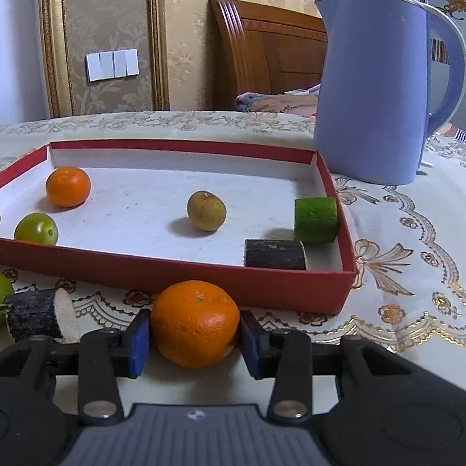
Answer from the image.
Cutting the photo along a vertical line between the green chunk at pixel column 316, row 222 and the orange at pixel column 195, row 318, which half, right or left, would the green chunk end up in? right
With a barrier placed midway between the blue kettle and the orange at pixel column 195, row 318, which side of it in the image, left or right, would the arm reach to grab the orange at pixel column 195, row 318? left
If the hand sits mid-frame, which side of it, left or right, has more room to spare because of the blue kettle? left
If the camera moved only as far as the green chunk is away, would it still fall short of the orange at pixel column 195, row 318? no
